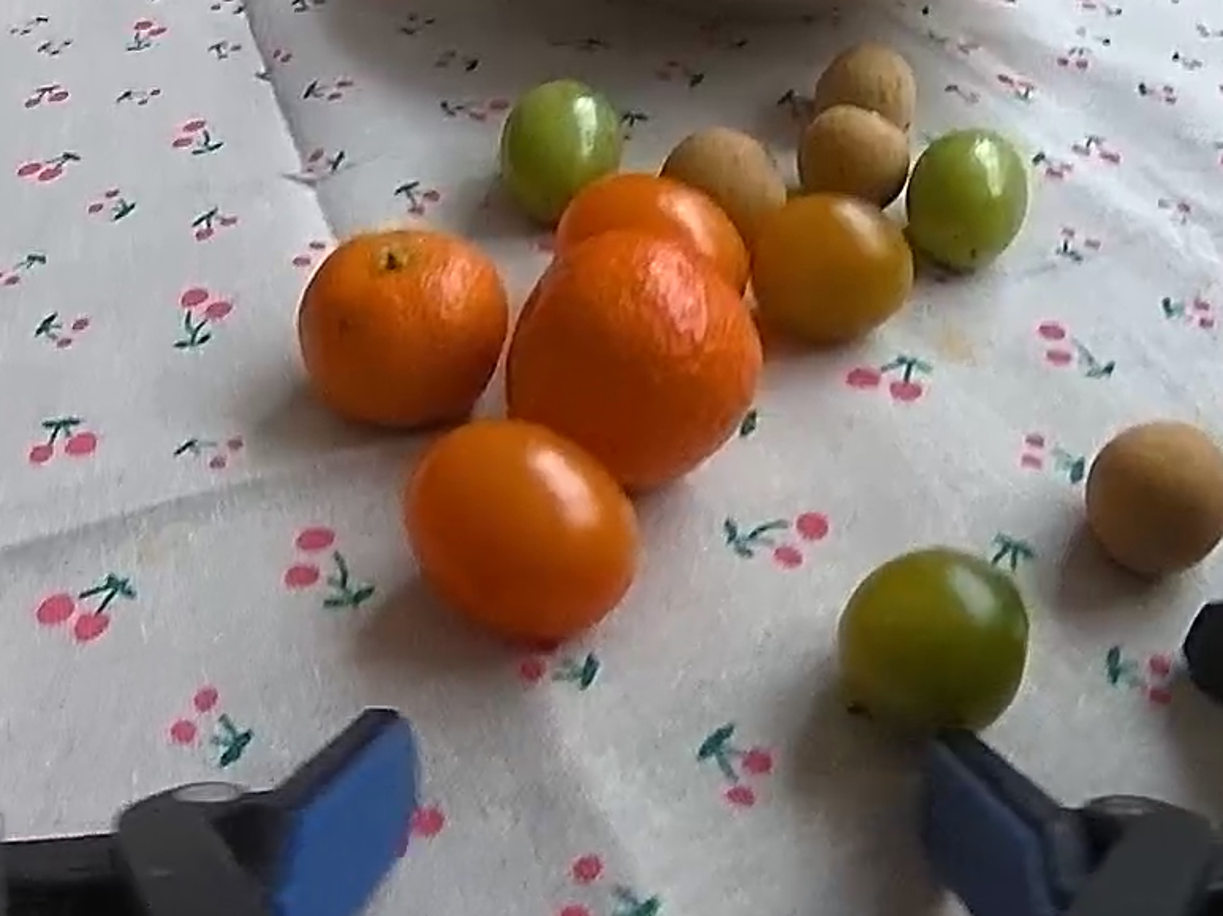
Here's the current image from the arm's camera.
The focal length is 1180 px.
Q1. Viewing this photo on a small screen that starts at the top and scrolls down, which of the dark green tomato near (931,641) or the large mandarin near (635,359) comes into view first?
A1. the large mandarin

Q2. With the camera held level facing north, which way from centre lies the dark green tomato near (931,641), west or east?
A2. east

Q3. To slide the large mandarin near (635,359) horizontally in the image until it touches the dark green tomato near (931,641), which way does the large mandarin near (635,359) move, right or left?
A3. right

